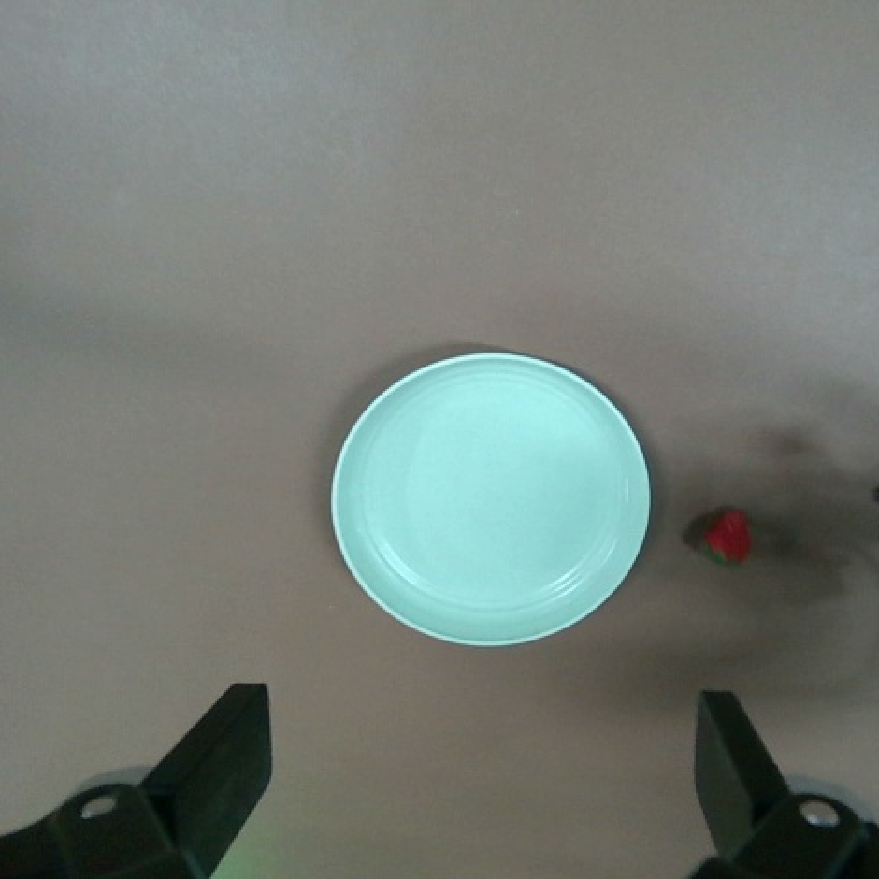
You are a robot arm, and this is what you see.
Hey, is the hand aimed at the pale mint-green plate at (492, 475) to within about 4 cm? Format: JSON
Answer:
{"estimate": true}
